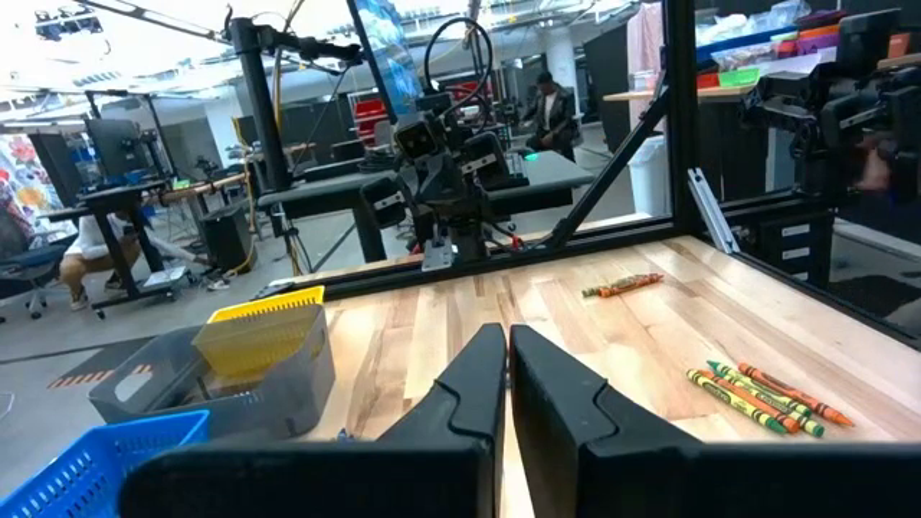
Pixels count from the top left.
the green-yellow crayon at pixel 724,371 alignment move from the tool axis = 21.3 centimetres right, 16.9 centimetres down
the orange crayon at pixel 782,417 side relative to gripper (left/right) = Right
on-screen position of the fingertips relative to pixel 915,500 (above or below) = Above
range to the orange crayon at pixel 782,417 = 33.6 centimetres
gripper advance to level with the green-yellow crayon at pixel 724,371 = 24.8 centimetres
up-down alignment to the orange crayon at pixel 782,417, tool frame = 16.6 centimetres down
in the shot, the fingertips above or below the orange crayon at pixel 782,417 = Above
